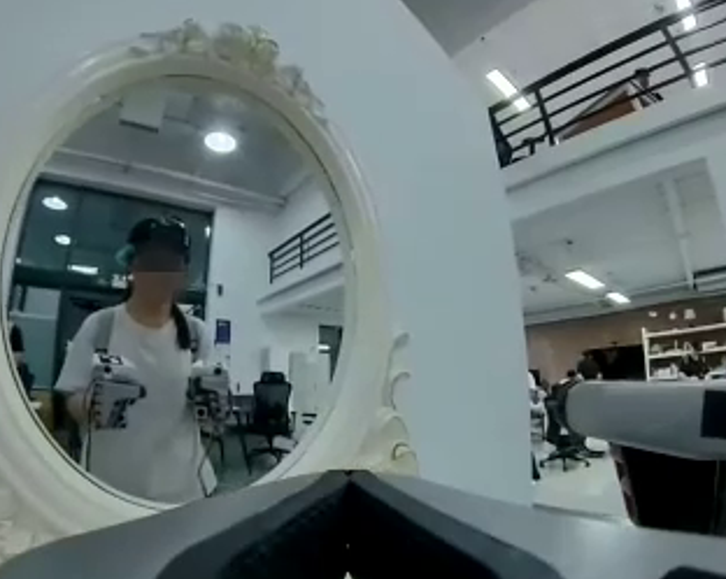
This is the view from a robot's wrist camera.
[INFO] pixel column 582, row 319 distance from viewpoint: 530.5 cm
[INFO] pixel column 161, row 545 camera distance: 5.9 cm
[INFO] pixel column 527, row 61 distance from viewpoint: 397.4 cm
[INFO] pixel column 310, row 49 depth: 59.7 cm
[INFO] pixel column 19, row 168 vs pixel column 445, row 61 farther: pixel column 445, row 61
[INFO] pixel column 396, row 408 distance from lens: 52.0 cm
